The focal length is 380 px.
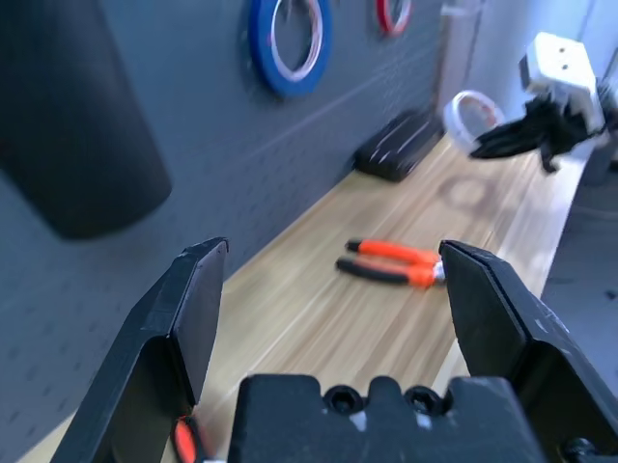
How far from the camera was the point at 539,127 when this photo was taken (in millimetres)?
379

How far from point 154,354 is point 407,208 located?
457 mm

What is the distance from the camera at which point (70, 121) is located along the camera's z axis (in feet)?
0.492

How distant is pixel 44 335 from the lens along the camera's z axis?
0.274 metres

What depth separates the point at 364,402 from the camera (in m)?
0.062

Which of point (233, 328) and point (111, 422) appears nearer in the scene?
point (111, 422)

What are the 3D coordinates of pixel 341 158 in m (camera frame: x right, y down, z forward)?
(0.047, -0.105, 0.542)

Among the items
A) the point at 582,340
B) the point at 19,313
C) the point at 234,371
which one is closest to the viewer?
the point at 19,313

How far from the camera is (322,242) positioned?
1.519 ft

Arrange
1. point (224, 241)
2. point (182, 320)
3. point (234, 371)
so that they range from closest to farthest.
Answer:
point (182, 320) → point (224, 241) → point (234, 371)

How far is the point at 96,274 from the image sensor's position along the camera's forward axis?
0.292 metres

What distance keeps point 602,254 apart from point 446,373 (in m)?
1.180

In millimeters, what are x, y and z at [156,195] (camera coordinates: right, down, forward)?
(-74, -18, 187)

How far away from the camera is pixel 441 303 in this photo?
383mm

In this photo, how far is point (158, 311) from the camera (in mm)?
88

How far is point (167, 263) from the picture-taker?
34.6 cm

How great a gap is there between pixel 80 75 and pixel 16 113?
27mm

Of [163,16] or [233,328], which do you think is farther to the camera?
[233,328]

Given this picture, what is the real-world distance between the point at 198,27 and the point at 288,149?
0.549 feet

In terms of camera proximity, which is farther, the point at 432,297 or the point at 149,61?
the point at 432,297

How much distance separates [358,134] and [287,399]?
0.535m

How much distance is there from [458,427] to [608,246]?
4.879ft

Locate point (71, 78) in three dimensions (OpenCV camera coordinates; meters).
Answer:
(-0.089, -0.058, 0.144)
